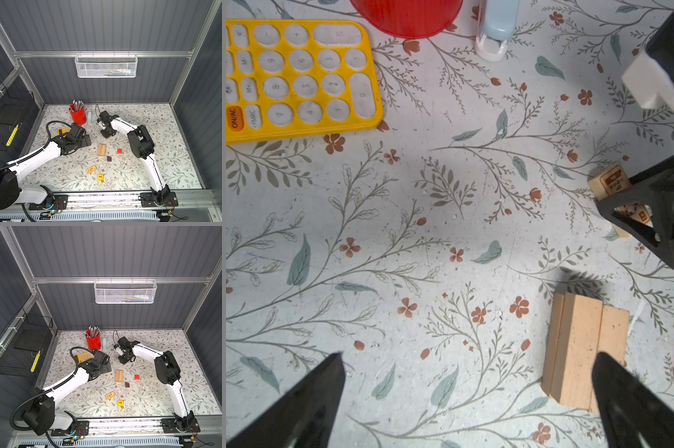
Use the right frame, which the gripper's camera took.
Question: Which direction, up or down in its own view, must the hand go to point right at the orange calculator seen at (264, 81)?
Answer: Up

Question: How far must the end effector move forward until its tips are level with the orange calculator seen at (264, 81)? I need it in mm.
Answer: 146 millimeters

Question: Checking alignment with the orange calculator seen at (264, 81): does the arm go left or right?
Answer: Left

